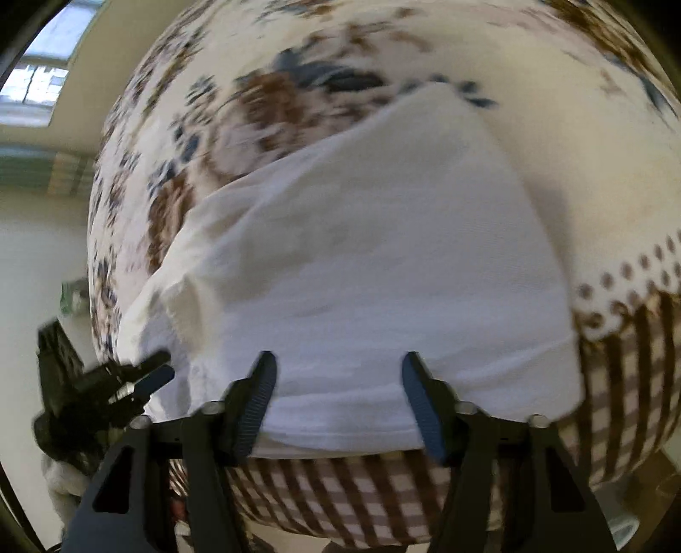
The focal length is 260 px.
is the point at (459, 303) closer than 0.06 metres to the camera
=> Nope
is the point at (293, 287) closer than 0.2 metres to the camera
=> Yep
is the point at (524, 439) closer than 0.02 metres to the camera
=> Nope
